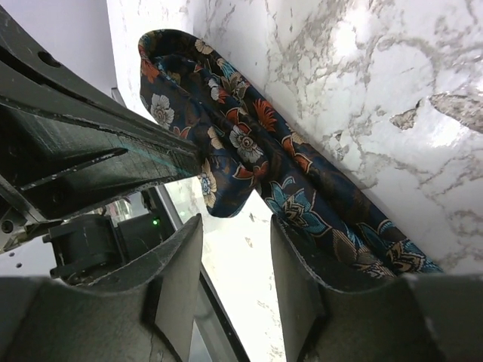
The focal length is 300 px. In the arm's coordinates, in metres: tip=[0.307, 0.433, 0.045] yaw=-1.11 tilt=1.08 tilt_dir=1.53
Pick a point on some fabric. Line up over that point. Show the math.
Fabric: at (178, 58)
Where the gripper would land: (236, 222)
Offset right in the image ≈ -0.094 m
Offset up in the image ≈ 0.074 m
Image right, in the arm's axes = (cos(yaw), sin(yaw)) = (cos(-1.11), sin(-1.11)) = (0.445, -0.896)
Image up, in the arm's axes = (-sin(yaw), cos(yaw)) = (0.896, 0.445)
Move = offset right · image right + offset up · image up = -0.094 · (0.445, -0.896) + 0.074 · (0.896, 0.445) = (0.024, 0.117) m
Target = tip + move = (0.307, 0.433) + (0.024, 0.117) = (0.331, 0.550) m
Length of the move = √(0.024² + 0.117²) = 0.119 m
Lined up before the move (within 0.02 m)? 0.119 ≥ 0.02, so no
